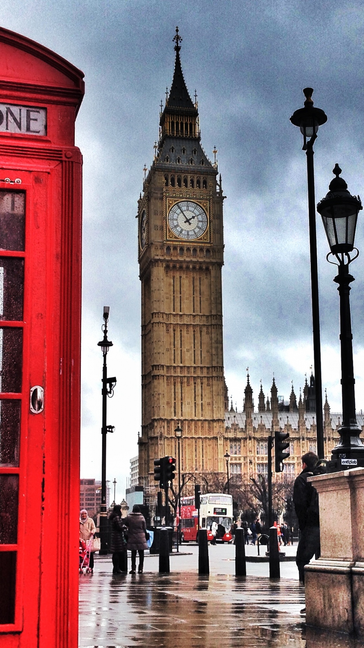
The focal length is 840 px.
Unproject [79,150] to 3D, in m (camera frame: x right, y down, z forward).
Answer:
(-0.40, -0.67, 3.24)

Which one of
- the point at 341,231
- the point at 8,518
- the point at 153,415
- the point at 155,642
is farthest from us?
the point at 153,415

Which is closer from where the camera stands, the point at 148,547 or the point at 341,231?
the point at 341,231

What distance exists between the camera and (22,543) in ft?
9.29

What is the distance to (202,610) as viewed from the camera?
25.9ft

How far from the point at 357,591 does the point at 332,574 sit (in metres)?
0.32

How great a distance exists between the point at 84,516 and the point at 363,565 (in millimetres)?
10007

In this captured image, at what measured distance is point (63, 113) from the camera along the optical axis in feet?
10.6

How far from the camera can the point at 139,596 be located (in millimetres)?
9656

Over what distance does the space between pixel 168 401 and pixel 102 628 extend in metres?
73.4

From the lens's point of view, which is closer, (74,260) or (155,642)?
(74,260)

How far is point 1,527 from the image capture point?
9.26ft

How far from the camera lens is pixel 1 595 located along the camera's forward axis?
277 centimetres

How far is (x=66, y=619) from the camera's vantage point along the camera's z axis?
2855 millimetres

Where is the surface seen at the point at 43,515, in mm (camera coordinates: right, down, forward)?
(-479, 661, 2891)

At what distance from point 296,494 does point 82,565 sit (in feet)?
28.8

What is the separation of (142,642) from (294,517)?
55.4 meters

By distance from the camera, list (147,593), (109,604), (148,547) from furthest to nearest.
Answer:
(148,547), (147,593), (109,604)

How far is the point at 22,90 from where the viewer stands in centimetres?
313

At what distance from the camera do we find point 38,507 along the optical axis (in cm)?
289

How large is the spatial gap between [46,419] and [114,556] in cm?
1303

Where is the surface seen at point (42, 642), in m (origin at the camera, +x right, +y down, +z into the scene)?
(-0.47, 1.07, 2.80)

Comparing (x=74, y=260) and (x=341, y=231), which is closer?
(x=74, y=260)
